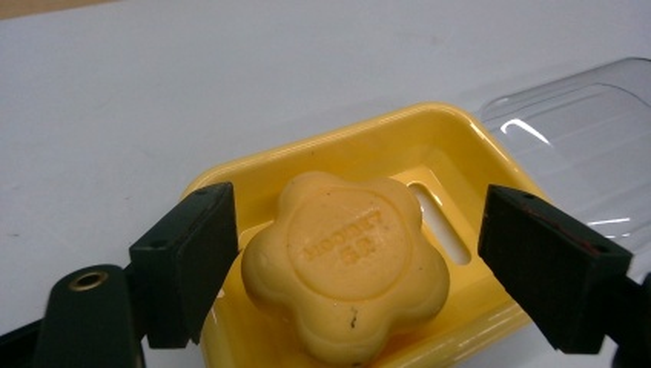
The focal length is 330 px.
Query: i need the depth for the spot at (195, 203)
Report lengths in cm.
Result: 8.2 cm
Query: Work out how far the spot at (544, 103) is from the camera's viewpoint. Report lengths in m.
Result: 0.204 m
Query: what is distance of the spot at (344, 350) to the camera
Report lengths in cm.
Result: 8.8 cm
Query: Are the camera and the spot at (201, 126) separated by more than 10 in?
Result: no
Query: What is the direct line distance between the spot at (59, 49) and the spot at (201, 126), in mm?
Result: 120 mm
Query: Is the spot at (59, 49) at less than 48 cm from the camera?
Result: yes
